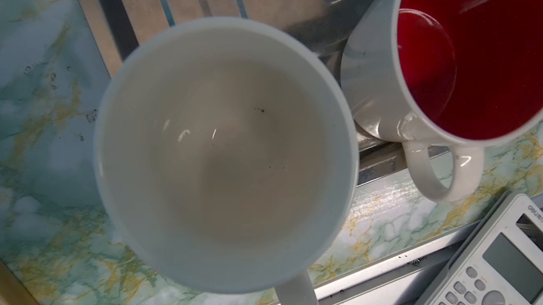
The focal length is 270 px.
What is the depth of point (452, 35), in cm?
17.4
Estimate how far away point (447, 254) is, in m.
0.22
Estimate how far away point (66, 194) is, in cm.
18.5
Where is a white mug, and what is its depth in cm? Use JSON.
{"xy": [225, 153], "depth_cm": 17.6}
